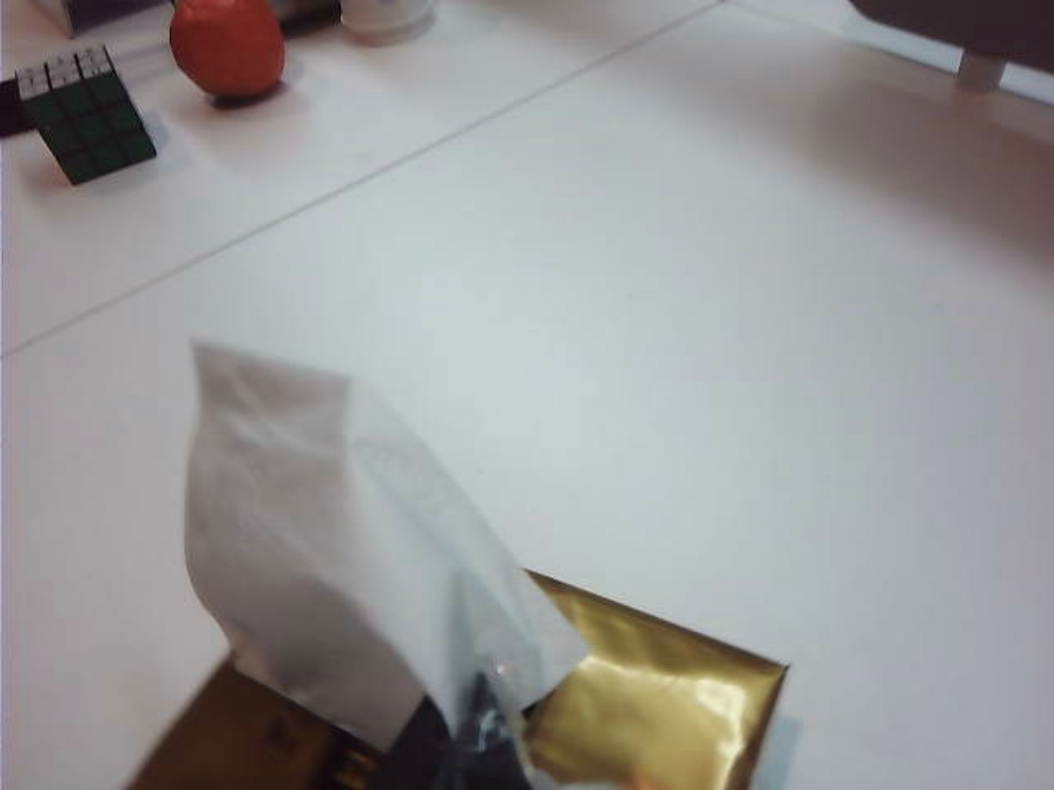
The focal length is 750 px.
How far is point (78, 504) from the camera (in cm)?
31.3
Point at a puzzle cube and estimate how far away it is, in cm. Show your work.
Position in the image: (86, 111)
Edge pixels: (55, 57), (112, 172)
Apparent size = √((112 − 55)² + (172 − 57)²) = 128 px
Physical size ≈ 7.9 cm
Distance = focal length × physical size ÷ apparent size = 750 × 7.9 ÷ 128 = 46.3 cm
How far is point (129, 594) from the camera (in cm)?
28.1
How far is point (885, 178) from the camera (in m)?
0.393
